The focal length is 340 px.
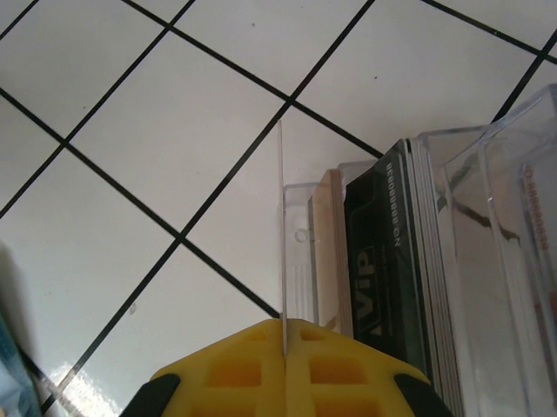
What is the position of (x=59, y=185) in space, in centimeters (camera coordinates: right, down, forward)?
(-13.0, -1.6, 20.3)

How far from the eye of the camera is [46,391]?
17.5 centimetres

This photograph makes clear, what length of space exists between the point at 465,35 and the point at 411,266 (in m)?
0.169

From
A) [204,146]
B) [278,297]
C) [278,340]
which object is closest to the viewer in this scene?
[278,340]

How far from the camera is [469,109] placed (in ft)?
0.607

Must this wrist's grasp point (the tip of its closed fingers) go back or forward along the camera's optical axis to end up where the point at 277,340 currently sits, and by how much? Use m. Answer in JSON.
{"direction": "back", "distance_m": 0.017}

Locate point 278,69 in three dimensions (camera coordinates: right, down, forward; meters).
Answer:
(0.000, -0.086, 0.205)

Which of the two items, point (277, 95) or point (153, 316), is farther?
point (277, 95)

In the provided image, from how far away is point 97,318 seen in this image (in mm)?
181

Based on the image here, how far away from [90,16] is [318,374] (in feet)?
0.885

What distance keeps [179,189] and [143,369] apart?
3.76 inches

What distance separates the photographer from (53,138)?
211 mm

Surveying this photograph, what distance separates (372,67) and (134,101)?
0.145m

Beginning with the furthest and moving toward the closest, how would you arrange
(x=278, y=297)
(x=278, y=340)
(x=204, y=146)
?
(x=204, y=146) > (x=278, y=297) > (x=278, y=340)

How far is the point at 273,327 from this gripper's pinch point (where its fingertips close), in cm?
1.2

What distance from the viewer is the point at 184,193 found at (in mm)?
192

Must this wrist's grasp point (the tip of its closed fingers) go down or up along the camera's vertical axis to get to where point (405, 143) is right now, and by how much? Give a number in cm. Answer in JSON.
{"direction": "up", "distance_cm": 5.5}

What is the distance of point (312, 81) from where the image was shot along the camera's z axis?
0.200 m

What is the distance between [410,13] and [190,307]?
21.1cm

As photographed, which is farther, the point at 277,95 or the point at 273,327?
the point at 277,95

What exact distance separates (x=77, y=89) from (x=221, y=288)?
16.0 centimetres

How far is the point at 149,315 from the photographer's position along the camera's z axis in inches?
7.01

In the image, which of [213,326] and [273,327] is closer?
[273,327]

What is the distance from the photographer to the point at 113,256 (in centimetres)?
18.8

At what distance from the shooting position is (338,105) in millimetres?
195

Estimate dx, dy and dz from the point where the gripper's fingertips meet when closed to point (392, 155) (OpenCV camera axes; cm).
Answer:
(3.4, -5.3, 1.6)

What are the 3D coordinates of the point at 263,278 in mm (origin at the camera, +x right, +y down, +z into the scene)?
(-8, 34, 176)
